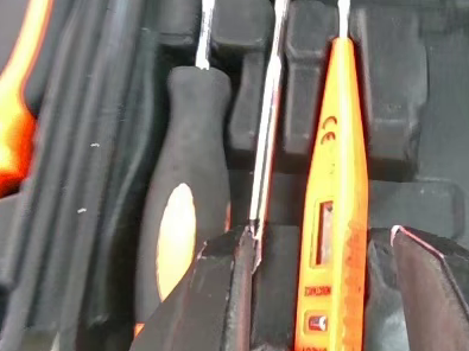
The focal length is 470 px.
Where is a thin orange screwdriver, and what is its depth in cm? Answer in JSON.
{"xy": [334, 230], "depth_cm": 12.1}
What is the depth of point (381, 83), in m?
0.136
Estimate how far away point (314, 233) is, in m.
0.124
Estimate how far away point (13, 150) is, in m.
0.125
